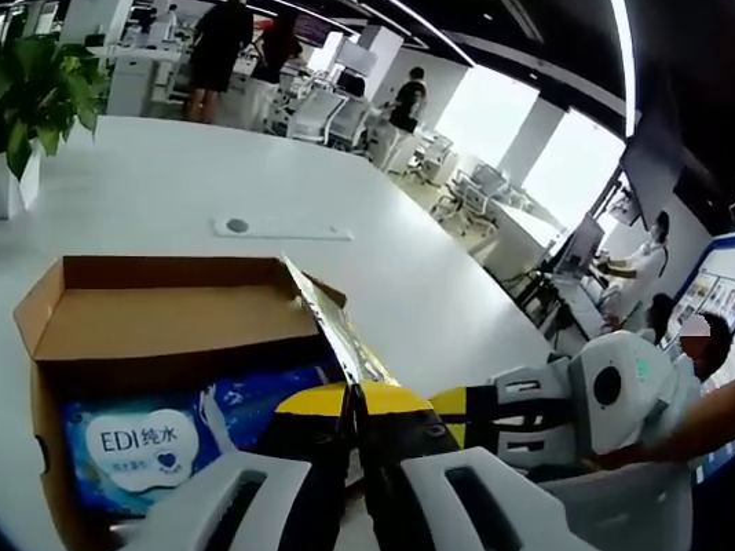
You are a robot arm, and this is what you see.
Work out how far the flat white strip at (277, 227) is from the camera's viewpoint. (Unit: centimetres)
53.4
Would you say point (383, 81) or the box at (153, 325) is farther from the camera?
point (383, 81)
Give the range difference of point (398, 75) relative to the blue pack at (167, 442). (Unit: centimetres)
554.7
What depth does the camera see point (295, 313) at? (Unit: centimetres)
31.7
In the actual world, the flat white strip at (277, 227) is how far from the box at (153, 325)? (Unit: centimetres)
34.9
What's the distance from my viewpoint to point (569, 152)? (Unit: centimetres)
360.9
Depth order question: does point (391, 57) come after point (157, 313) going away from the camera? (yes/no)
yes
